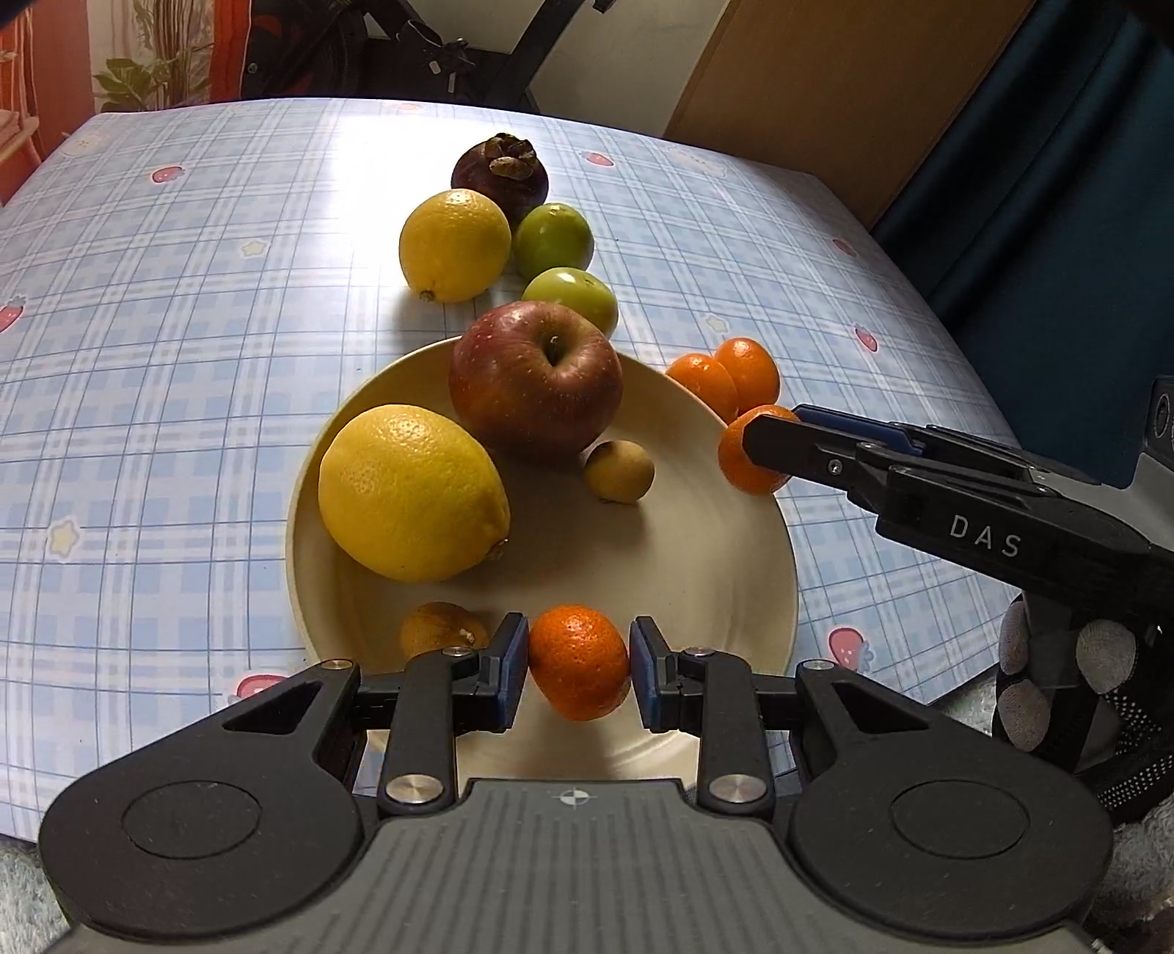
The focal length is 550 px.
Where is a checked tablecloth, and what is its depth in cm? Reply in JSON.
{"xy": [147, 294], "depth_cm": 21.5}
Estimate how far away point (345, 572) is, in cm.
17.8
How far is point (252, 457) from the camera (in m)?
0.198
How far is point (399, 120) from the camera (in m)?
0.368
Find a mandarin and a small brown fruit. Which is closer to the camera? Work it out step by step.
Mandarin: at (578, 671), depth: about 13.5 cm
Small brown fruit: at (440, 629), depth: about 16.4 cm
Compare the depths: 13.5 < 16.4
Closer: mandarin
